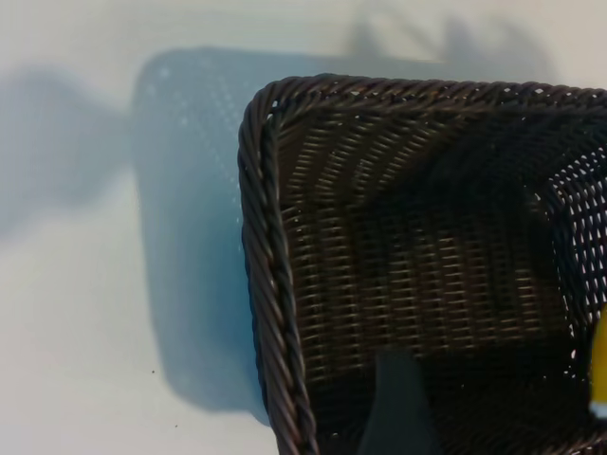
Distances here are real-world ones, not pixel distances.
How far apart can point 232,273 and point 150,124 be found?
67 millimetres

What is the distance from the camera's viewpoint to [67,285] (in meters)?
0.172

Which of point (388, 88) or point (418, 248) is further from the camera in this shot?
point (418, 248)

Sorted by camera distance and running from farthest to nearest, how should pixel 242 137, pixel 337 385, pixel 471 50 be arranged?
pixel 471 50
pixel 337 385
pixel 242 137

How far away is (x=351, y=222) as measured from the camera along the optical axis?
0.209m

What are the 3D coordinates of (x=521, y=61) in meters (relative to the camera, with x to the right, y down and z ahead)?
(0.124, -0.090, 0.290)

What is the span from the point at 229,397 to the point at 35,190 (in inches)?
4.13

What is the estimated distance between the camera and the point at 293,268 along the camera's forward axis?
0.198 metres

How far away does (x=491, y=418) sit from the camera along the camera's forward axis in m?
0.198

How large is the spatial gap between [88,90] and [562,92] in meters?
0.177

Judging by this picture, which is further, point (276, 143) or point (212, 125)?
point (212, 125)

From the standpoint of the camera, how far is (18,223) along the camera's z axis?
0.548ft

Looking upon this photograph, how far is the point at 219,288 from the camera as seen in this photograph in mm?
197

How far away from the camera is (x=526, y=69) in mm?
291

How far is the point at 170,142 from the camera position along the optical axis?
19.4 cm

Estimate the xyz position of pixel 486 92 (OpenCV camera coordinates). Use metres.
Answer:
(0.063, -0.044, 0.176)

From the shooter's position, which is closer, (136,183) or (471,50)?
(136,183)

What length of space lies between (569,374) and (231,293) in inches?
6.32

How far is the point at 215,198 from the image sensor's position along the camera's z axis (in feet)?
0.655

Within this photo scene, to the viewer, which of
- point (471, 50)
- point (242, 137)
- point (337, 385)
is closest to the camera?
point (242, 137)

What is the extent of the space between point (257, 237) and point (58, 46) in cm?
10.6

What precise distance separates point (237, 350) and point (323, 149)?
0.286ft

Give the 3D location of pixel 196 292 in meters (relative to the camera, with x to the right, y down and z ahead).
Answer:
(-0.044, 0.030, 0.192)
